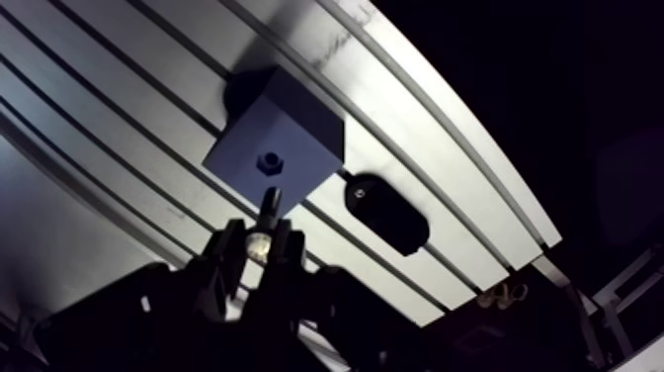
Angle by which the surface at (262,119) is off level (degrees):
1°
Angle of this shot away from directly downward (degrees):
34°
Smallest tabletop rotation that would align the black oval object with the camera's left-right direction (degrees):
42°
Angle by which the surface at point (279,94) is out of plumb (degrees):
0°
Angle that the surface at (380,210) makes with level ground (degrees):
27°
